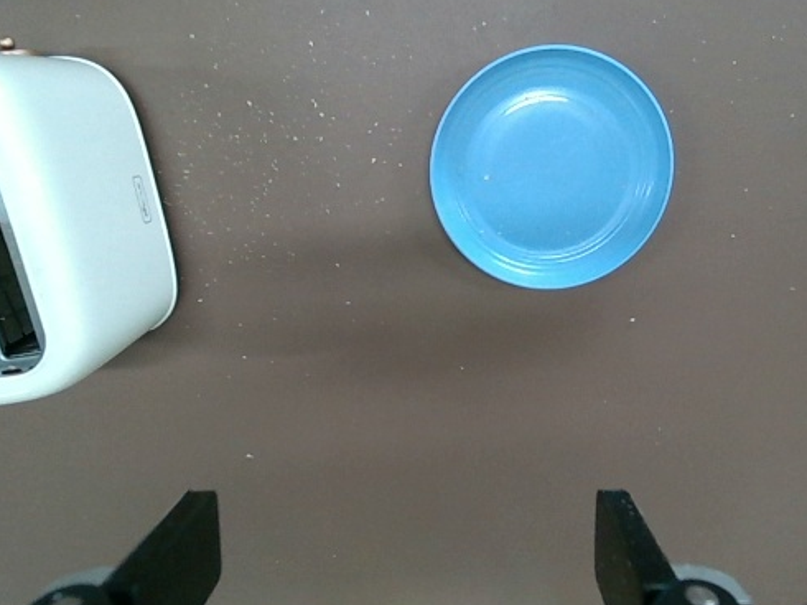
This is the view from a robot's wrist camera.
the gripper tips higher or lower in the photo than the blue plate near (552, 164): lower
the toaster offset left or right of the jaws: left by 24.0 cm
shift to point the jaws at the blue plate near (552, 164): right by 9.5 cm, then up by 11.1 cm
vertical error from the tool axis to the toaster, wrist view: up by 9.1 cm
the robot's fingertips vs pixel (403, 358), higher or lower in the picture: lower
